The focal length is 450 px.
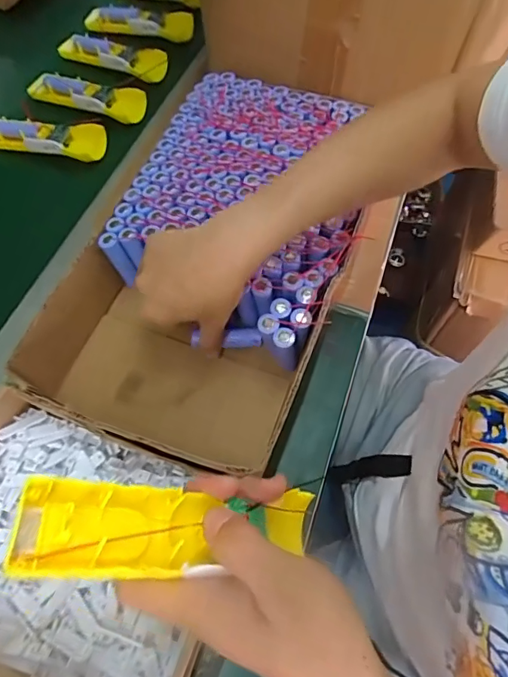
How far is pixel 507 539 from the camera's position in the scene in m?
0.23

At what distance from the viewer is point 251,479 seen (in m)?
0.27

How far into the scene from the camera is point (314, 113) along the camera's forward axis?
18.84 inches

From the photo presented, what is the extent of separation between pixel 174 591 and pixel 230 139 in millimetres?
408

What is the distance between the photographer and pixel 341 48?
1.493 feet

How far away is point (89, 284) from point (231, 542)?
0.28 m

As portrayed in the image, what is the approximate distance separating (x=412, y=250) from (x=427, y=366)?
2.730ft

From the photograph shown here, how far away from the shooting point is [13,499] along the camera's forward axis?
36.1 centimetres

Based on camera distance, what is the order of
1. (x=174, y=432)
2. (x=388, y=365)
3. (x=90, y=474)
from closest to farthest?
(x=90, y=474) → (x=174, y=432) → (x=388, y=365)

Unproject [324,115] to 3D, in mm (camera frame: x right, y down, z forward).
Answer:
(77, -242, 477)

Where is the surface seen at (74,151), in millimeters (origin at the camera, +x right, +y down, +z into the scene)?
(-214, -224, 535)

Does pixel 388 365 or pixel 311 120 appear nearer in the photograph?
pixel 311 120

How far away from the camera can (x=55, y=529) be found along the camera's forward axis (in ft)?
0.72

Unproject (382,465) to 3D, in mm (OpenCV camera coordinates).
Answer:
(133, 130, 471)

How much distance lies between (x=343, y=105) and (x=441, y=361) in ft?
1.13

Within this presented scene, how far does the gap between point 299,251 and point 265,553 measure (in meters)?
0.26

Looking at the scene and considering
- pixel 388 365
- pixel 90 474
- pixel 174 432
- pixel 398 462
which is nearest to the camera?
pixel 90 474

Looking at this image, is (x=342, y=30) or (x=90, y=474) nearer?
(x=90, y=474)

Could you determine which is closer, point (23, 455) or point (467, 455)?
point (467, 455)

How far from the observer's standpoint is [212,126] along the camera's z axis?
470mm

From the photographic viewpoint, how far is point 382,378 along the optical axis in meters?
0.59

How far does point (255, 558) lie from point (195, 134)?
41.0 cm

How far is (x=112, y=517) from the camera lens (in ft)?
0.76
